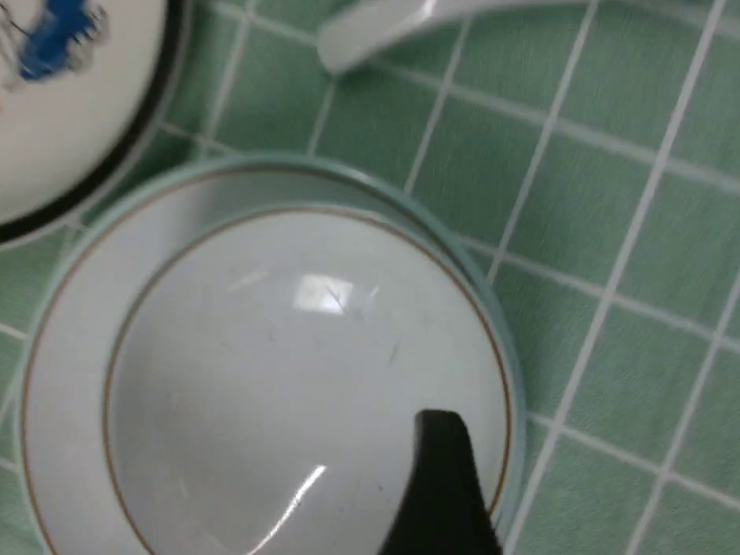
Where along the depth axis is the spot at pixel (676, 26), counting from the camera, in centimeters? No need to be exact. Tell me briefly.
Roughly 23 centimeters.
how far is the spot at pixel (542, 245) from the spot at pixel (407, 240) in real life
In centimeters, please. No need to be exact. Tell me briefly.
Looks like 5 centimeters.
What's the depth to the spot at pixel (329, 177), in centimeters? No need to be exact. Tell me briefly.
Somewhere near 23 centimeters.
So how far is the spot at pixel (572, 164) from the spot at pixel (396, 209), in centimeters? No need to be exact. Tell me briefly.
Straight line: 6 centimeters.
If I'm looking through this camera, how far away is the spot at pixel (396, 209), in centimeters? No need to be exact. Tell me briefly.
Close to 23 centimeters.
